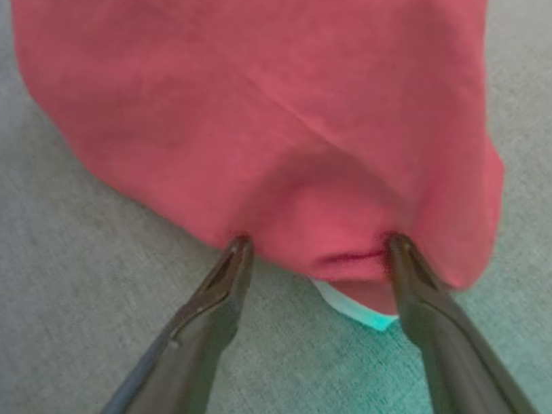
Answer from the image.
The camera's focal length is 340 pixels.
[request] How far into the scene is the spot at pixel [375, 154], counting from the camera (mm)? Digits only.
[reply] 88
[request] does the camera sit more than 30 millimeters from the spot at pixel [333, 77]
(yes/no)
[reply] Yes.
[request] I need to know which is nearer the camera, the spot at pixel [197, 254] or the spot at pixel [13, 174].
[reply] spot at pixel [197, 254]
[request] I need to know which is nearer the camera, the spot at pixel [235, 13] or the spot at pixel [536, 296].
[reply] spot at pixel [235, 13]
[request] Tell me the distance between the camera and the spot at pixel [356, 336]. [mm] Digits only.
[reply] 111
